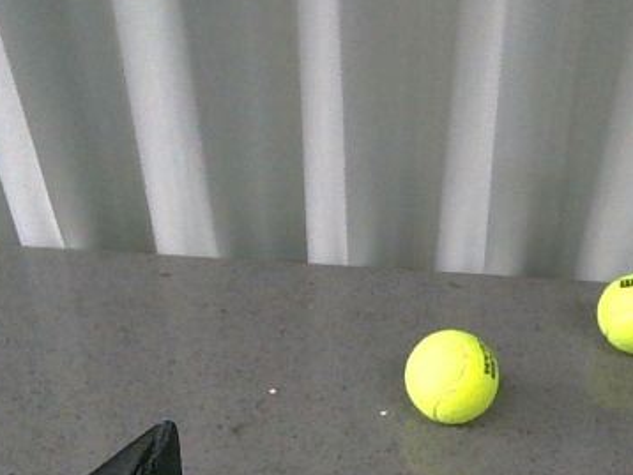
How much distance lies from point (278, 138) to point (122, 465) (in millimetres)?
607

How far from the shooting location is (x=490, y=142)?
0.626 metres

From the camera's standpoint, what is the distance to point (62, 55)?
2.207 feet

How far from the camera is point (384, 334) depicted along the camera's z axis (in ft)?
1.986

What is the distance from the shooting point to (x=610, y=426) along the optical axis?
0.492m

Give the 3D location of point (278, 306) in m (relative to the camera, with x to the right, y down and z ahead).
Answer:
(-0.033, 0.063, 0.649)

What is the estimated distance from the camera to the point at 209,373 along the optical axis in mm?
557

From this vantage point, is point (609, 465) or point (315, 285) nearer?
point (609, 465)

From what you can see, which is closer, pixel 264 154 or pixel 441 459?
pixel 441 459

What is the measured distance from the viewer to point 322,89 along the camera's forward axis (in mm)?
624

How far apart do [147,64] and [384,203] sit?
24.3 centimetres

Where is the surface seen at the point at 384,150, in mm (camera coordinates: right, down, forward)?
(64, -79, 660)

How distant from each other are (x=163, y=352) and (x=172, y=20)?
0.899ft

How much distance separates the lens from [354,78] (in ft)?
2.025

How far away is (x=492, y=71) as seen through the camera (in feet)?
1.964

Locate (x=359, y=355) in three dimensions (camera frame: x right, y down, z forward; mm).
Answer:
(36, 98, 577)

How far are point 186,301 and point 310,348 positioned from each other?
0.447 ft

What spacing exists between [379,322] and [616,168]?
26.0cm

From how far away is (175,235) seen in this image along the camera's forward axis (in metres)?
0.729

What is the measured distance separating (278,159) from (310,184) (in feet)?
0.131

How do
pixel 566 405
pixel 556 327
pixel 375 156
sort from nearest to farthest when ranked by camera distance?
pixel 566 405 < pixel 556 327 < pixel 375 156

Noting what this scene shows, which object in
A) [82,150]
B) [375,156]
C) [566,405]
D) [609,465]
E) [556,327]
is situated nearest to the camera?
[609,465]

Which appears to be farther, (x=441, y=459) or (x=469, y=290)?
(x=469, y=290)
